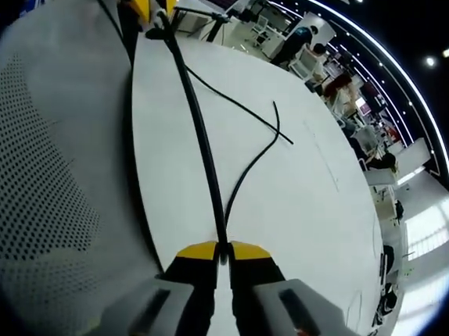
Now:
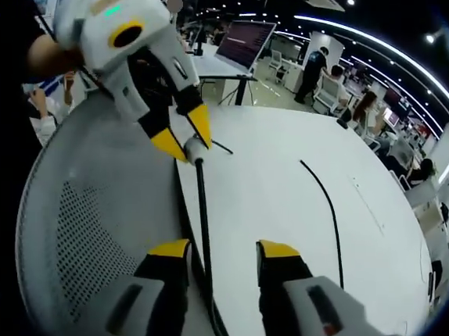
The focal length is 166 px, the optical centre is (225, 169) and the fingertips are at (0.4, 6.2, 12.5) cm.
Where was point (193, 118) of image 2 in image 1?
out of view
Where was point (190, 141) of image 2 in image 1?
[156, 13]
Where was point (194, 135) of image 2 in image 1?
[160, 12]
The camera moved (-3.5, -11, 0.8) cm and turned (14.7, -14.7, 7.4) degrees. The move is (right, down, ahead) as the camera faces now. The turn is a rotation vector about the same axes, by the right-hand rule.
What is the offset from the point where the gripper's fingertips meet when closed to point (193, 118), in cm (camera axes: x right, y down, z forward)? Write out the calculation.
Same point in image 1: out of view, so can't triangulate
Depth ≈ 15.2 cm
Right of the camera ≈ -3.0 cm
Down from the camera ≈ -5.0 cm
Offset = (right, down, depth) − fingertips = (-3.0, -5.0, 15.2) − (0.4, 6.2, 12.5) = (-3.4, -11.2, 2.7) cm
Is that point where the fingertips would close? no
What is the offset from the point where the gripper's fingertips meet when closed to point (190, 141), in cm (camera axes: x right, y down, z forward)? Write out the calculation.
Same point in image 1: (156, 13)
Lens distortion: too large to triangulate
Depth ≈ 17.0 cm
Right of the camera ≈ -3.7 cm
Down from the camera ≈ -3.0 cm
Offset = (right, down, depth) − fingertips = (-3.7, -3.0, 17.0) − (0.4, 6.2, 12.5) = (-4.1, -9.2, 4.5) cm
Is that point where the fingertips would close? no
